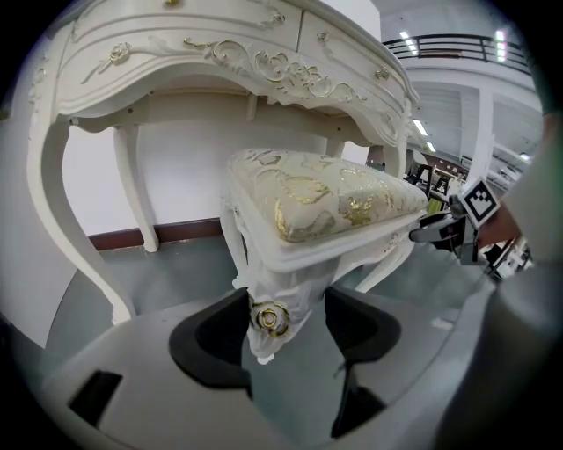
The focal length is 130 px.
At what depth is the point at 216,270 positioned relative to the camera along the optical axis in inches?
19.21

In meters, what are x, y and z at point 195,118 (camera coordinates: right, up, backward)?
(-0.300, 0.367, -0.337)

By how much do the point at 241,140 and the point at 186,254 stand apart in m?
0.55

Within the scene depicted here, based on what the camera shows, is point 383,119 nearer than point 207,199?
Yes

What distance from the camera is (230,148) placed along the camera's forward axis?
1.534 ft

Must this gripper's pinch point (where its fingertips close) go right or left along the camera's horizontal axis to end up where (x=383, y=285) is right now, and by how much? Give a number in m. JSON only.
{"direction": "right", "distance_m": 0.428}

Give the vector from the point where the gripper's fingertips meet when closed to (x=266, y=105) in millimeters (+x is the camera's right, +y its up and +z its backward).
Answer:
(-69, 491, -278)

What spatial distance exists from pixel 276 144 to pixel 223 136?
225 millimetres

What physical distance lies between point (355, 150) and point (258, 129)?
0.71 metres

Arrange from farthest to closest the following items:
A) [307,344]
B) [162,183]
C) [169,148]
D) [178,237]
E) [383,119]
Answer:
1. [178,237]
2. [162,183]
3. [169,148]
4. [307,344]
5. [383,119]

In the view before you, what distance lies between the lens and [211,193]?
545 mm

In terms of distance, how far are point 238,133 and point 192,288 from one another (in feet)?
1.99

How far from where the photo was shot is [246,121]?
42.1 centimetres

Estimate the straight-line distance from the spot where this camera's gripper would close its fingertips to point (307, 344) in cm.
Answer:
37.2

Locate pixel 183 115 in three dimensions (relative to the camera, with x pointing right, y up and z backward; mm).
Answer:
(-334, 367, -308)

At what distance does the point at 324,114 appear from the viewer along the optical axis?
1.472 feet

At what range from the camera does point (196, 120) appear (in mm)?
345

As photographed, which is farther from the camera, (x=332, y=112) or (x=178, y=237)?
(x=178, y=237)

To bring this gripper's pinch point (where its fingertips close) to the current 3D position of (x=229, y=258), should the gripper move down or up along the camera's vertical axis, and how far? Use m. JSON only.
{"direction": "down", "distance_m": 0.098}

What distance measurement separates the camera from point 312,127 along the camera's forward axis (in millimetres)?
517

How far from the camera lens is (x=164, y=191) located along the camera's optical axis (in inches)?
17.43

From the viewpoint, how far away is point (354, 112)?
0.708 feet

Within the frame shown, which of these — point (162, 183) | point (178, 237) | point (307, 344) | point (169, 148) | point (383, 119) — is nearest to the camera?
point (383, 119)

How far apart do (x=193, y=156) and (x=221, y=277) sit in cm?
47.9

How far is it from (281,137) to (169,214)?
0.61 meters

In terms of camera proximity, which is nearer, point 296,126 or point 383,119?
point 383,119

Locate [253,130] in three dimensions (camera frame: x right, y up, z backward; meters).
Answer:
(-0.114, 0.370, -0.454)
